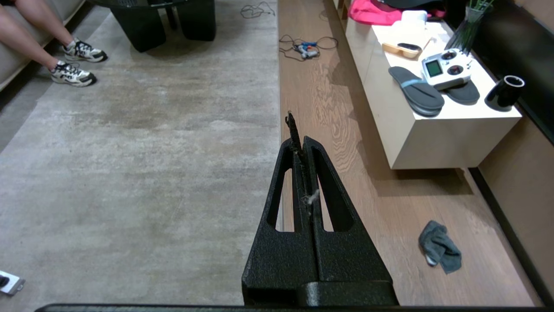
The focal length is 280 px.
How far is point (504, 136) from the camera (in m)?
1.114
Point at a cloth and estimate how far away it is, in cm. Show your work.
Position in the image: (441, 251)
Edge pixels: (425, 256), (451, 240)
Size in the image = √((451 − 425)² + (256 − 240)²) = 31 px
Physical size ≈ 11.4 cm
Depth = focal length × physical size ÷ size in the image = 280 × 11.4 ÷ 31 = 103.0 cm
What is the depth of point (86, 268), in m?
1.063
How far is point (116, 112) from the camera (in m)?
1.586
